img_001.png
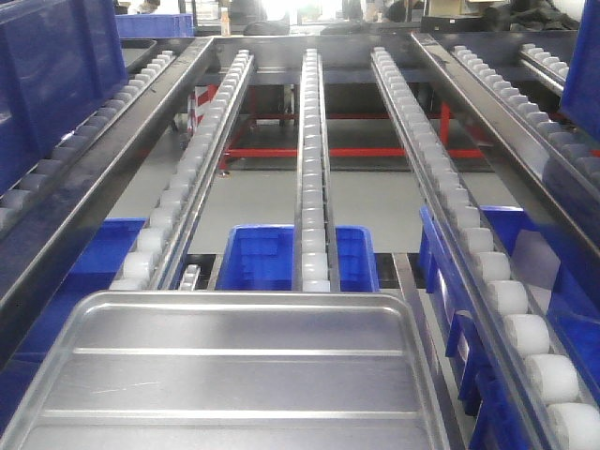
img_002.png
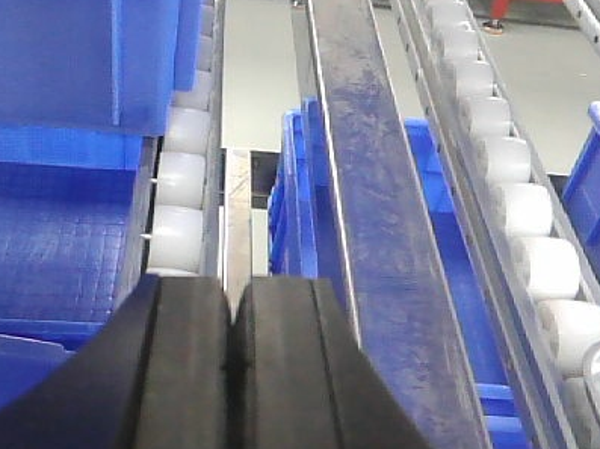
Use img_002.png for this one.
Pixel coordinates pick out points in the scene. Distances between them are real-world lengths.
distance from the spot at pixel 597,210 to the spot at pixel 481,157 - 639 mm.
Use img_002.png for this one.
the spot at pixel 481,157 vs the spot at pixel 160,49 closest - The spot at pixel 160,49.
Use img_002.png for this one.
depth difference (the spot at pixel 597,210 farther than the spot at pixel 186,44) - 603 mm.
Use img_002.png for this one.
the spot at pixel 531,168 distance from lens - 385 mm.
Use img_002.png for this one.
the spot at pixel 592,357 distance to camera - 289 mm.
